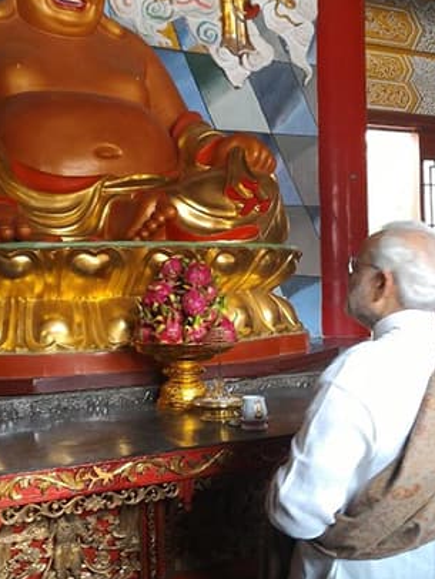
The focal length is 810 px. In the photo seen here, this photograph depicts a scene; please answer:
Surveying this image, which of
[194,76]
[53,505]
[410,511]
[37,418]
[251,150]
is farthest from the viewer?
[194,76]

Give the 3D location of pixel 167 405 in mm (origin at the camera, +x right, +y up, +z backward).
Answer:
(-147, -343, -2394)

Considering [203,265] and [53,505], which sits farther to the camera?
[203,265]

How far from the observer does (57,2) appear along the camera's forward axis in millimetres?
3264

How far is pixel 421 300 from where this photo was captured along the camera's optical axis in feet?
4.36

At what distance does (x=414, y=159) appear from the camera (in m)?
8.03

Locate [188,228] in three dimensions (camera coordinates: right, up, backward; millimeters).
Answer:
(-101, 214, -2857)

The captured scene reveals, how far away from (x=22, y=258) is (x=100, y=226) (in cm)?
37

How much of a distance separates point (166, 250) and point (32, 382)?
2.04 ft

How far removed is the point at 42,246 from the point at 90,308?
0.92 feet

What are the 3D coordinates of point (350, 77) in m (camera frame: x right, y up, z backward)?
(0.68, 1.09, -4.16)

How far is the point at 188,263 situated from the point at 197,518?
910mm

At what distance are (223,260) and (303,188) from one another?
4.86ft

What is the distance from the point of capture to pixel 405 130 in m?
7.02

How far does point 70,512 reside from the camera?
5.37 ft

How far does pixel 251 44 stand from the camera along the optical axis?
406cm

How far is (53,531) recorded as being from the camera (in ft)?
5.44

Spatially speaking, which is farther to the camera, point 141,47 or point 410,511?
point 141,47

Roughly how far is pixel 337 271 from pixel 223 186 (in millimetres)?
1393

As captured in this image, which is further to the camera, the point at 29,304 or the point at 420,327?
the point at 29,304

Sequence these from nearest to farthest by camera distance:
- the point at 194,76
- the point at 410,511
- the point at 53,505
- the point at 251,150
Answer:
the point at 410,511
the point at 53,505
the point at 251,150
the point at 194,76

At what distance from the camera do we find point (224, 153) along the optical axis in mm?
3115

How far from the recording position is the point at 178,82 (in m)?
3.93
